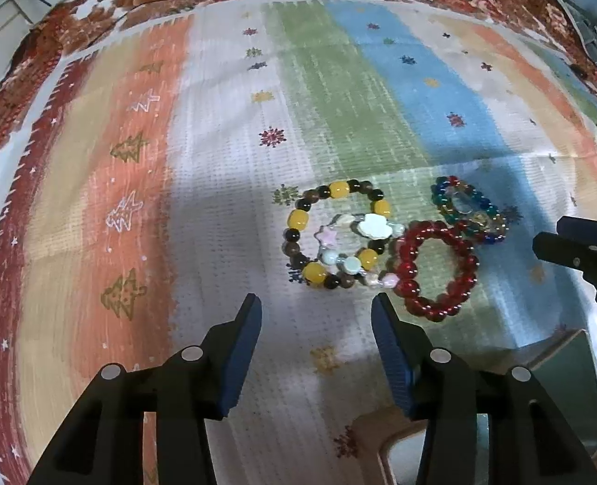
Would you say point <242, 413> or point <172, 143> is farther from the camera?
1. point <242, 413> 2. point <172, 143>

2

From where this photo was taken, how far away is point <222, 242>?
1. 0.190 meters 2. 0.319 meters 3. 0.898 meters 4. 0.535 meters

1

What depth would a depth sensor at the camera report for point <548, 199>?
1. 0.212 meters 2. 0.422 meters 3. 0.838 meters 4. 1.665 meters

1

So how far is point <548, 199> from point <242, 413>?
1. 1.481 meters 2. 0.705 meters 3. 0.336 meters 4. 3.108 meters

3

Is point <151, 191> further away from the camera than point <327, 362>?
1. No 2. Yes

2

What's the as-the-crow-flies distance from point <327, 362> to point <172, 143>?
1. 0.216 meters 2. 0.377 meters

1

